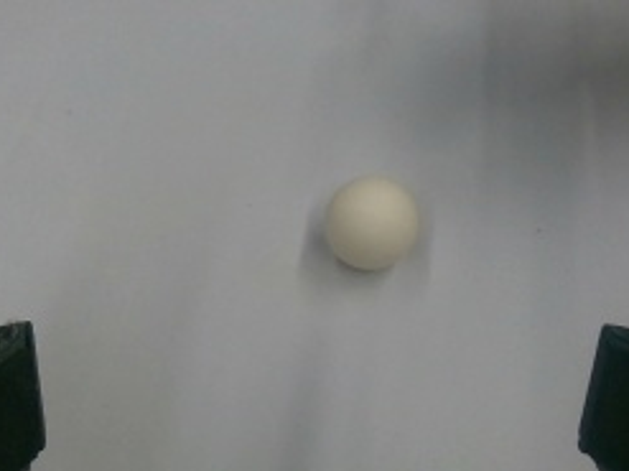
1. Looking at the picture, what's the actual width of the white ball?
approx. 37 mm
